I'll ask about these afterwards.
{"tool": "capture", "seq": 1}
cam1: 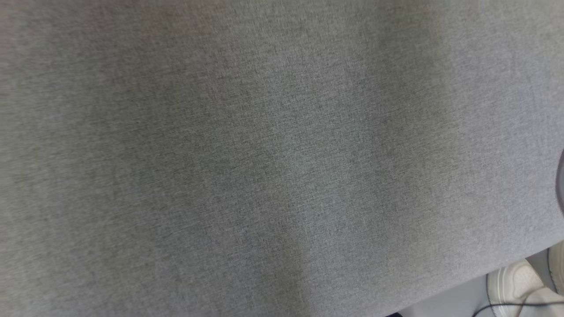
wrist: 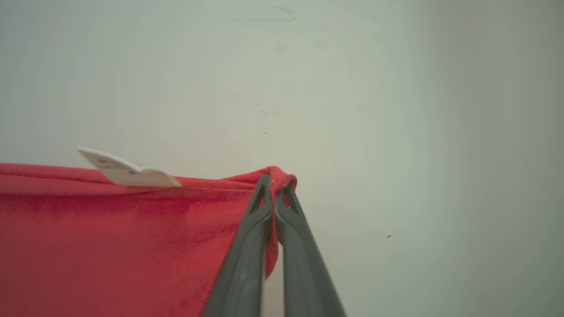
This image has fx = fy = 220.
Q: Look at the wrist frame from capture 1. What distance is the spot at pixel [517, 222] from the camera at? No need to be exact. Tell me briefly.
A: Estimated at 31 centimetres.
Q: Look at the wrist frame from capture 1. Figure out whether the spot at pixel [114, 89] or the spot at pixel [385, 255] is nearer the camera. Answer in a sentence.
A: It's the spot at pixel [114, 89].
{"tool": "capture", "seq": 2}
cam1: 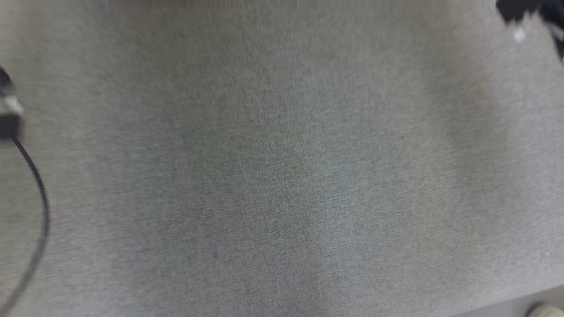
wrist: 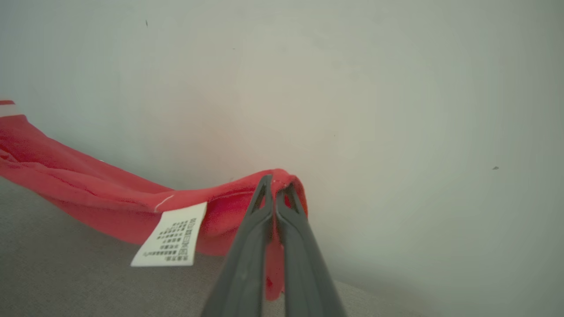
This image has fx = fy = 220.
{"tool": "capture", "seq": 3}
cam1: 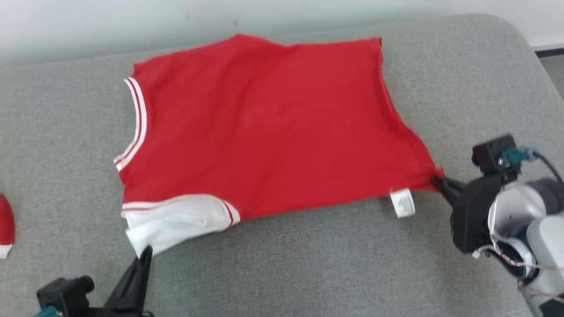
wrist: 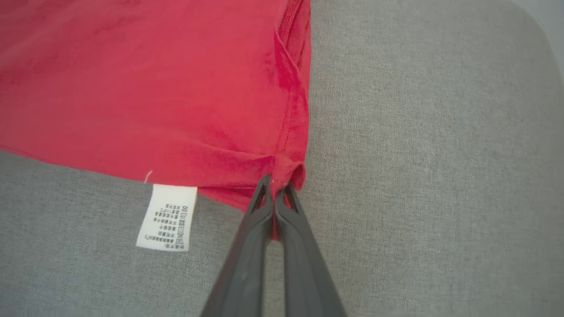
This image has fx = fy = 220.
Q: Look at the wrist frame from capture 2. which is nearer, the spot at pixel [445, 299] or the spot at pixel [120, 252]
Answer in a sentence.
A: I'd say the spot at pixel [120, 252].
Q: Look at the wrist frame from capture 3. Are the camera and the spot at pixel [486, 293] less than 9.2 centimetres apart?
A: no
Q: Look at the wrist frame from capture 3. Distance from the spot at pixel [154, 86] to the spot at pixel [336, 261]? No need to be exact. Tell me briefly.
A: Roughly 20 centimetres in a straight line.
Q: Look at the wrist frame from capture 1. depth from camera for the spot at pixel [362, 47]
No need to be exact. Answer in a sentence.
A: Its depth is about 30 centimetres.
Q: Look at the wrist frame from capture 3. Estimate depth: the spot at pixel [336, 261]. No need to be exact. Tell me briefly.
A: Maybe 15 centimetres.
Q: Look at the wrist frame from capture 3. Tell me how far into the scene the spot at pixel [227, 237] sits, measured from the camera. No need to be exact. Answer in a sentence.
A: The camera is 16 centimetres from the spot at pixel [227, 237].
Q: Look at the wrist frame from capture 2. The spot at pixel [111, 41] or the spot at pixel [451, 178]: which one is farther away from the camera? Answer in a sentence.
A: My answer is the spot at pixel [111, 41].
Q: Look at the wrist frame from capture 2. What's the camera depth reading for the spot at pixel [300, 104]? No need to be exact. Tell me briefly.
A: Looks like 34 centimetres.
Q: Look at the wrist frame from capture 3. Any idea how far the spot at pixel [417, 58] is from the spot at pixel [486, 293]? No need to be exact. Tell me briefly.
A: Estimated: 21 centimetres.
